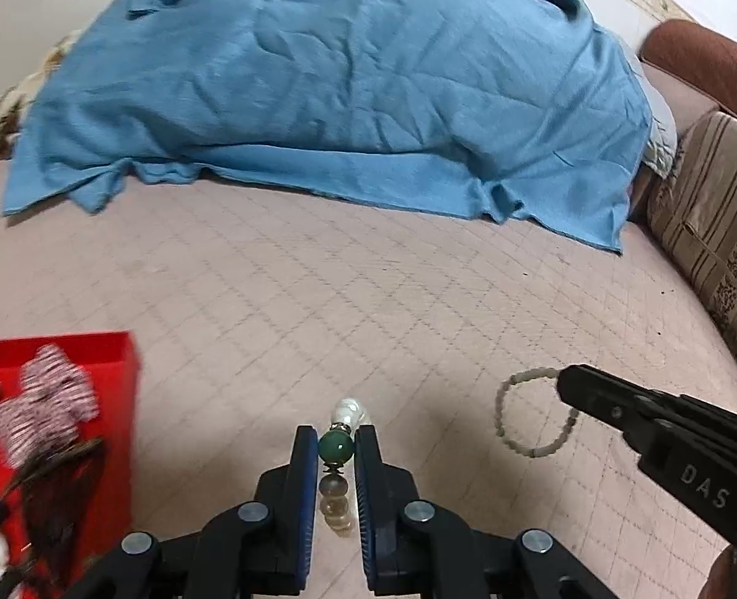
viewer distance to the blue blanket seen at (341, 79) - 0.41 m
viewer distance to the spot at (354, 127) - 0.45 m
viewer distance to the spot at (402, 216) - 0.44 m
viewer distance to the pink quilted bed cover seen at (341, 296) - 0.33 m
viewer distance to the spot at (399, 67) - 0.41 m
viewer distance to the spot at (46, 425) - 0.16 m
